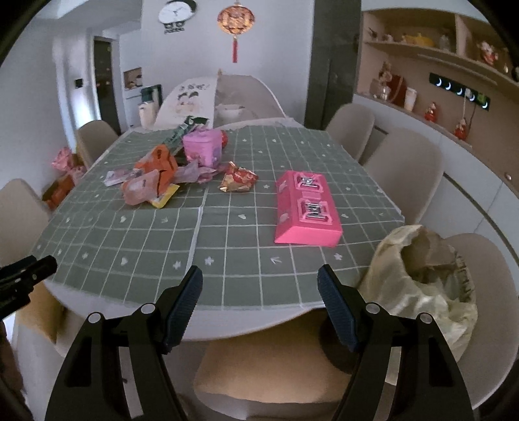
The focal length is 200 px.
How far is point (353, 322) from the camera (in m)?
0.068
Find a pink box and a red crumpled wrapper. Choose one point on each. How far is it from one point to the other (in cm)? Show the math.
Pink box: at (307, 207), depth ≈ 31.8 cm
Red crumpled wrapper: at (238, 177), depth ≈ 41.5 cm
Gap in the image plane ≈ 13.8 cm
Depth gap = 41.5 - 31.8 = 9.7 cm
Straight-line distance = sqrt(gap in the image plane^2 + depth gap^2) = sqrt(13.8^2 + 9.7^2) = 16.9 cm
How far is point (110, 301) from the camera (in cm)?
20.8
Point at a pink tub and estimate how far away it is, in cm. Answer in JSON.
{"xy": [203, 147], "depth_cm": 41.3}
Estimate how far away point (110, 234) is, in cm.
29.8
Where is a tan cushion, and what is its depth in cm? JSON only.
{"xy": [276, 372], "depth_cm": 31.4}
